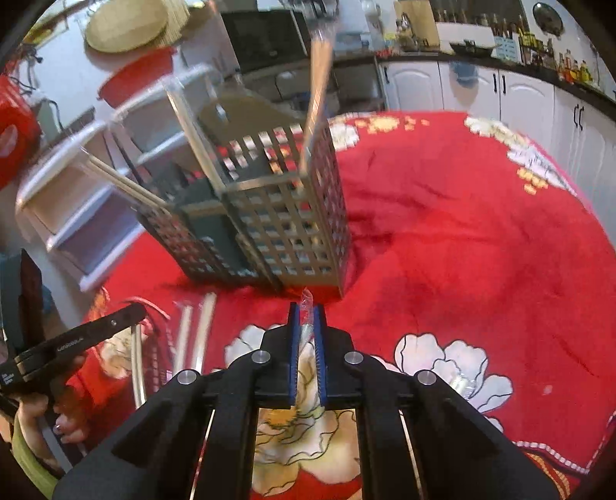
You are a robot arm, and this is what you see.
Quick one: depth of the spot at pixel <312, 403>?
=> around 13.0 centimeters
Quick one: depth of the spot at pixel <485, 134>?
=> around 30.3 centimeters
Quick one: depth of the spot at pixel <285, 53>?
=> around 71.0 centimeters
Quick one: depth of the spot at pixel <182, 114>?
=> around 16.3 centimeters
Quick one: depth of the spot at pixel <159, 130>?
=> around 51.8 centimeters
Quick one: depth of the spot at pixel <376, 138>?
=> around 35.9 centimeters
